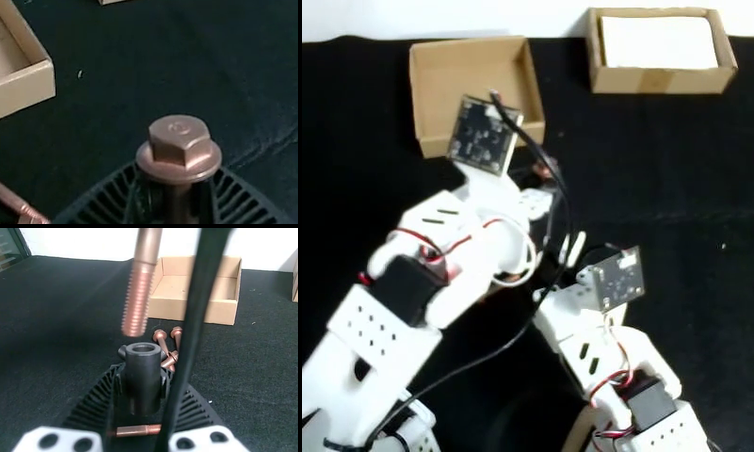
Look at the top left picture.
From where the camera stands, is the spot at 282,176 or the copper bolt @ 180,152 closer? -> The copper bolt @ 180,152.
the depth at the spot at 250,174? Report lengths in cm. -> About 34.4 centimetres.
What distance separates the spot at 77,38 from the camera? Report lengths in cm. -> About 40.1 centimetres.
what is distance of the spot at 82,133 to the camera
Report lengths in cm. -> About 34.9 centimetres.
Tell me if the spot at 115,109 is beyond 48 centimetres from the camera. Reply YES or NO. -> NO.
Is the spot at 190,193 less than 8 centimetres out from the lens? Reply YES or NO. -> NO.
